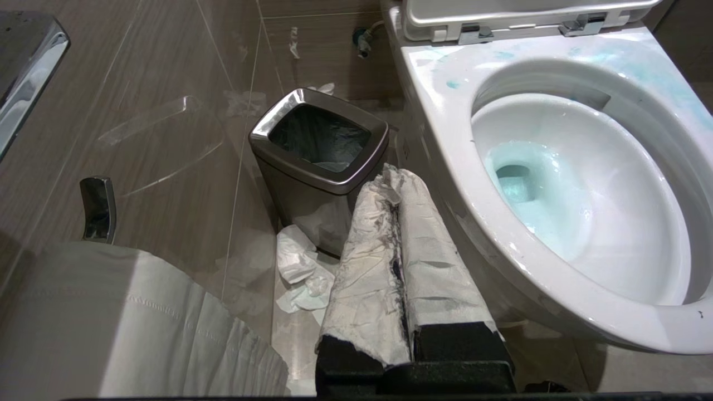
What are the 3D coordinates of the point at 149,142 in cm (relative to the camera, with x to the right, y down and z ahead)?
(-19.7, -5.6, 33.7)

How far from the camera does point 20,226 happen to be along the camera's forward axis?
199 millimetres

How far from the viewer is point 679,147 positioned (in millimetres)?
499

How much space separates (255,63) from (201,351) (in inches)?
28.68

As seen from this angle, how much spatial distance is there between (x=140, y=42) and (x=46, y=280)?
0.264 meters

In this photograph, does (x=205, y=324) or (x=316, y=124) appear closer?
(x=205, y=324)

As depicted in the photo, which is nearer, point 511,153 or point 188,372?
point 188,372

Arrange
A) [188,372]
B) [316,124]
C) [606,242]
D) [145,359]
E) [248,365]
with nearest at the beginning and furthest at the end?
[145,359] < [188,372] < [248,365] < [606,242] < [316,124]

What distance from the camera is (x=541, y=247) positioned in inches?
15.21

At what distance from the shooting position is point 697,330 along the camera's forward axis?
332 mm

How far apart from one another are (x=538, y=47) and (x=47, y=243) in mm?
660

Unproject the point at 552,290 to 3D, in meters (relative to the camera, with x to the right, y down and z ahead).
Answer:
(0.192, 0.088, 0.358)

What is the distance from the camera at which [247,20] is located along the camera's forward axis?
0.774 meters

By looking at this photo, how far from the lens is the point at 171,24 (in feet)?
1.343

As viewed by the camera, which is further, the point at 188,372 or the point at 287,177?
the point at 287,177

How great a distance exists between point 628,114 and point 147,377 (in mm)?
689

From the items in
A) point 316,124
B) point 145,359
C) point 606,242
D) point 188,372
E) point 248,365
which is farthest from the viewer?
point 316,124

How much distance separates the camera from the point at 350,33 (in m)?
0.972

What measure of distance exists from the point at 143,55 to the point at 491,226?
15.54 inches

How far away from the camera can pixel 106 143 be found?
27.6 centimetres

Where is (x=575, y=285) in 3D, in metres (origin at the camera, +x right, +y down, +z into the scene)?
(0.216, 0.084, 0.360)

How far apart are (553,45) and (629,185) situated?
0.824 ft

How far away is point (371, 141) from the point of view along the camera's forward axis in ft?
2.126
